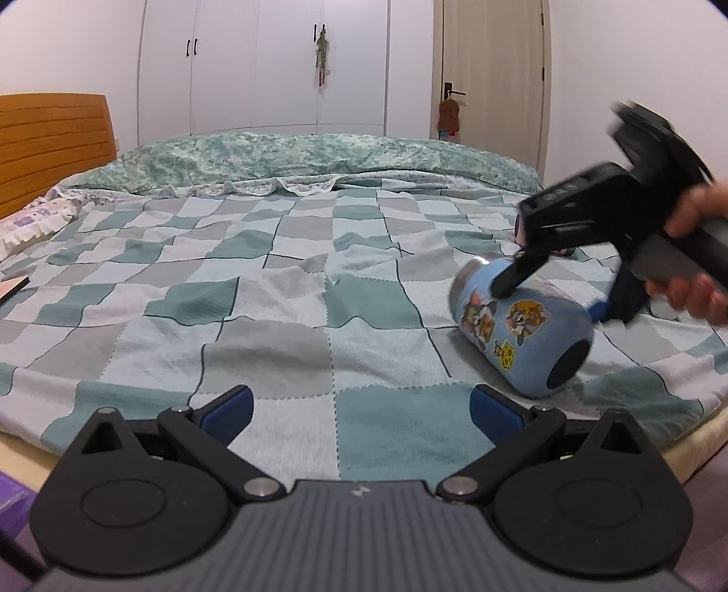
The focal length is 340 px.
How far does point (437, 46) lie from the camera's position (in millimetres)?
1714

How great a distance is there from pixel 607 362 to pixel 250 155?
44.25 inches

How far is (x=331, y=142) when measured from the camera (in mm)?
1020

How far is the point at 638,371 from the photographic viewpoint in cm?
23.6

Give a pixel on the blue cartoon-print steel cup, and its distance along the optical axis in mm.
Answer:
[519, 326], 212 mm

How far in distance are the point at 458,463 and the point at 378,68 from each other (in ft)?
7.330

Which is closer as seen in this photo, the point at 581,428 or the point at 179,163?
the point at 581,428

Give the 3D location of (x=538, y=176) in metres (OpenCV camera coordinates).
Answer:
(0.693, -0.498, 1.158)

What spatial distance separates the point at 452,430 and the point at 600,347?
0.673 ft

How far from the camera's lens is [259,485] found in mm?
60

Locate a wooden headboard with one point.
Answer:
[49, 141]

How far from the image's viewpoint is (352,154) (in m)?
0.983

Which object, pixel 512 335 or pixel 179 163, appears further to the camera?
pixel 179 163

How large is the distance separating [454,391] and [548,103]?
260.4 centimetres

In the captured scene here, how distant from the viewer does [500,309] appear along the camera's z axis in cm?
22.7

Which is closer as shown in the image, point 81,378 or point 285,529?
point 285,529

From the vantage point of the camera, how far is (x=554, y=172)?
6.790 feet

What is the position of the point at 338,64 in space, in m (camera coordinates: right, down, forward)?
(-0.160, -1.476, 1.740)

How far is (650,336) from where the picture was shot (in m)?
0.292
